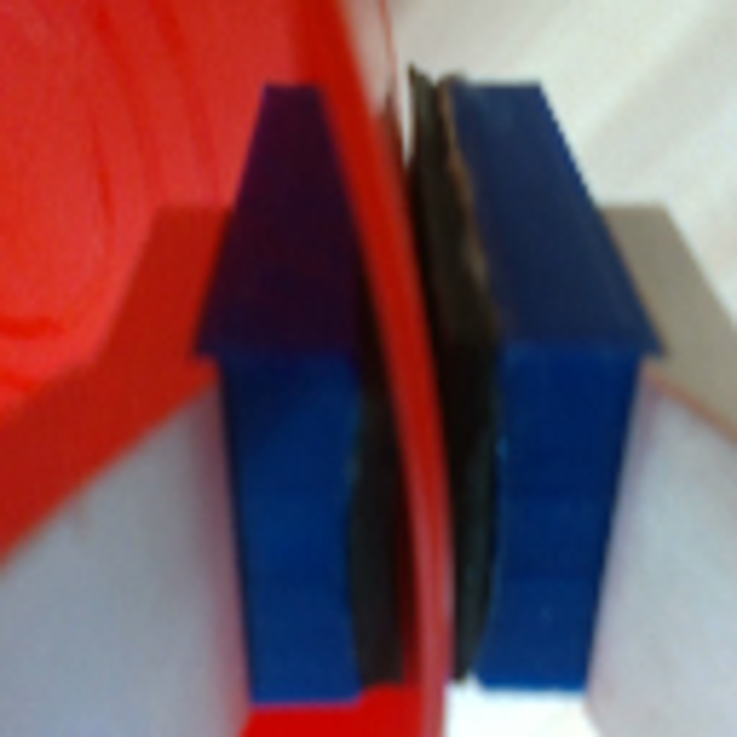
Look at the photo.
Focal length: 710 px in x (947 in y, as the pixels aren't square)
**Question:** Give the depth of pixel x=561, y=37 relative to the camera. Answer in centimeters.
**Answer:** 13.5

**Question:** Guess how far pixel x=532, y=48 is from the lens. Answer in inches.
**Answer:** 5.4

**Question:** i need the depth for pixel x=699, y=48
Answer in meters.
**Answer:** 0.127

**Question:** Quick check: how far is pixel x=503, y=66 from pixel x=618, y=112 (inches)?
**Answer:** 0.9

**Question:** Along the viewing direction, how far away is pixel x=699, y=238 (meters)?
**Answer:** 0.136

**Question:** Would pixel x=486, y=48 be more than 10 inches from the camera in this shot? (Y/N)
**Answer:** N

